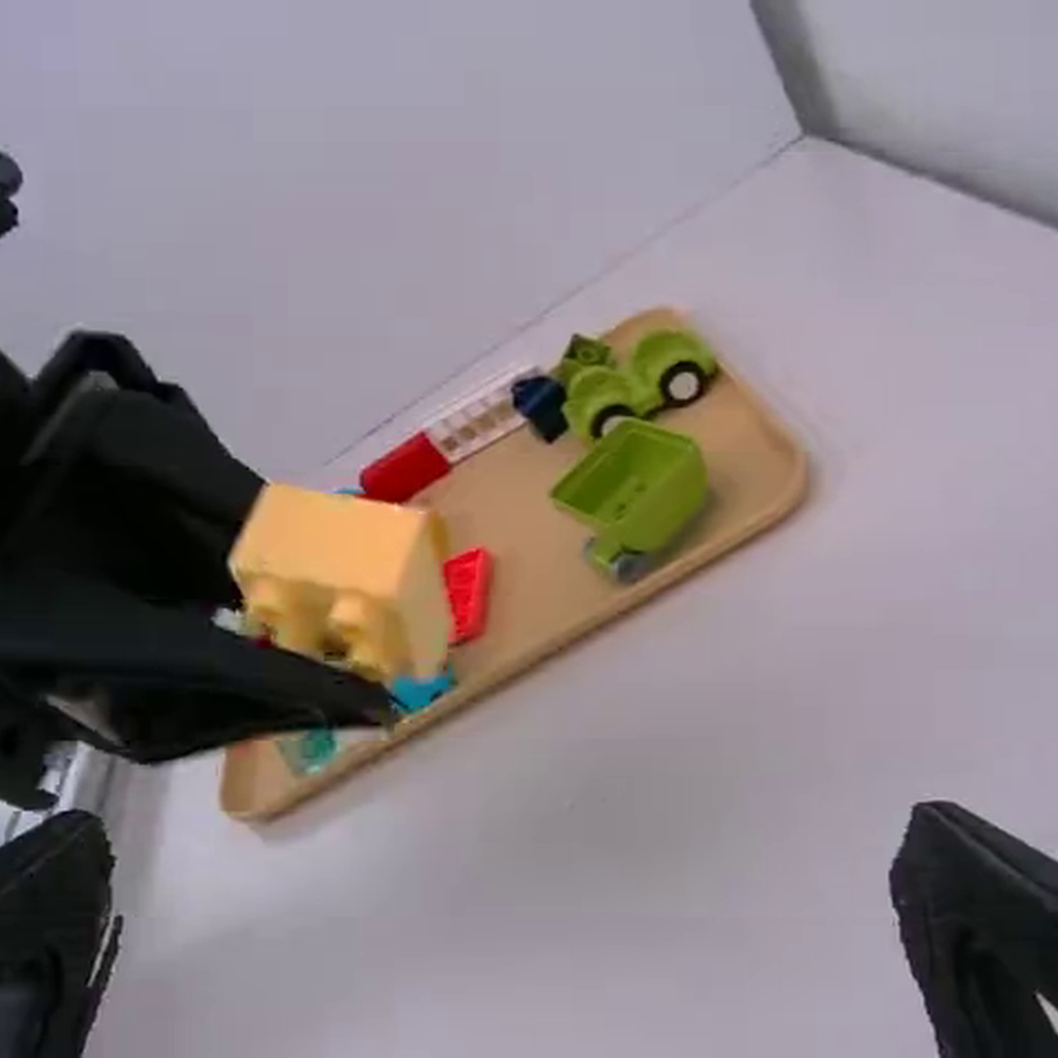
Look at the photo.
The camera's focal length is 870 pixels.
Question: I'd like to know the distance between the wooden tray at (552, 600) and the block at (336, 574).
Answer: around 0.316 m

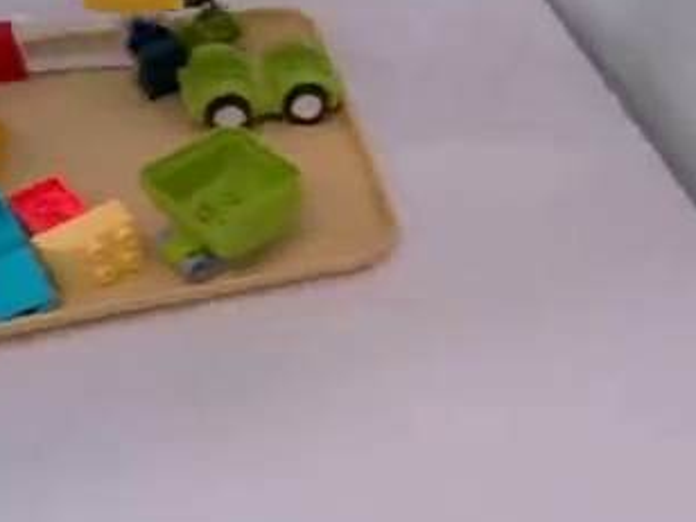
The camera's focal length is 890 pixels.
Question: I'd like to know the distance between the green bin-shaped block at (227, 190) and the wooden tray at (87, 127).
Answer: around 0.140 m

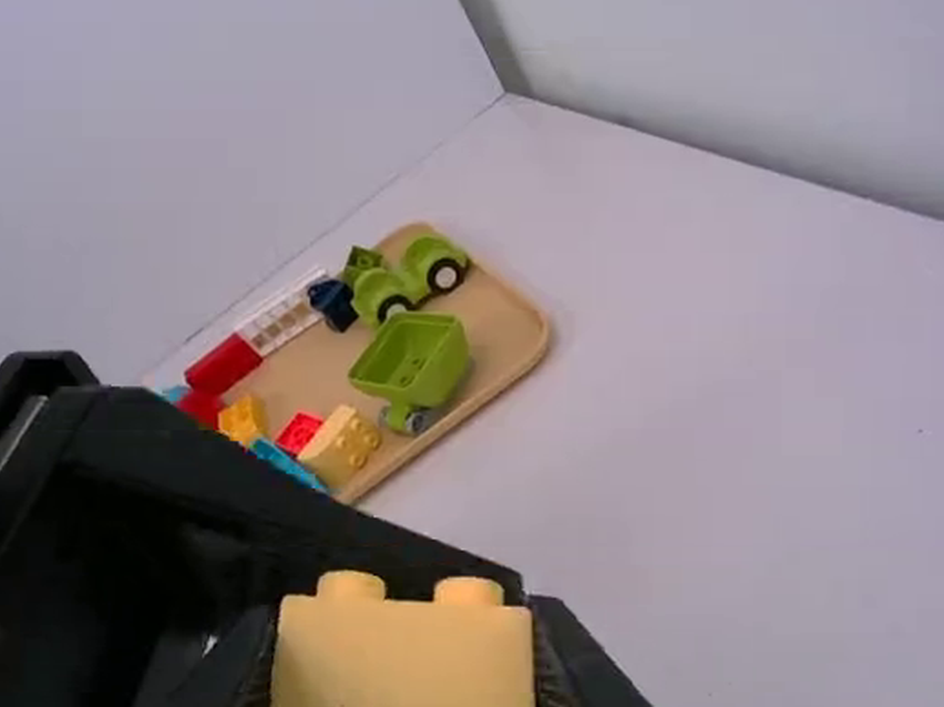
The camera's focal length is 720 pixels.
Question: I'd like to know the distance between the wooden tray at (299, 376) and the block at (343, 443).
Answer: around 0.155 m

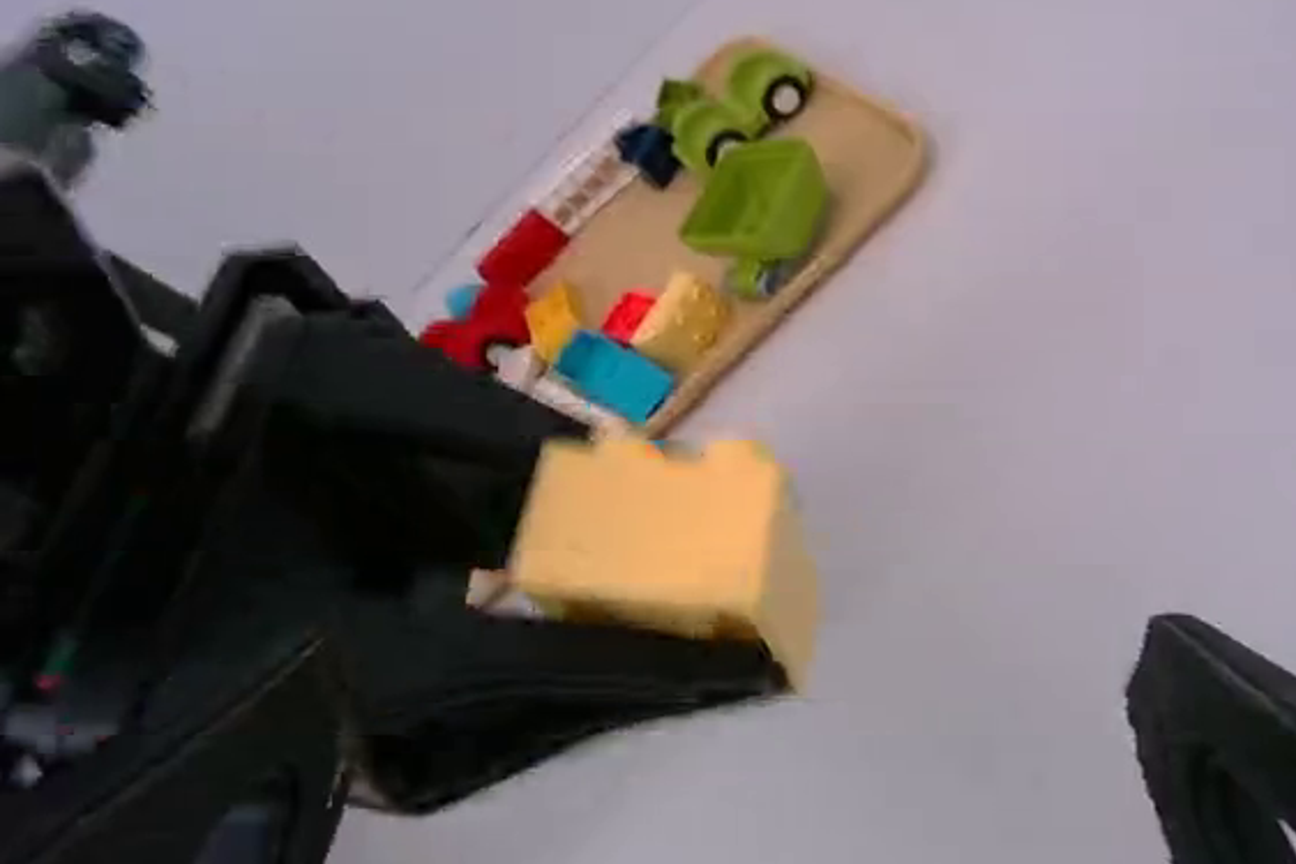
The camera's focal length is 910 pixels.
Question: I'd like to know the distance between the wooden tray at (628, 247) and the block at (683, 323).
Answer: around 0.149 m

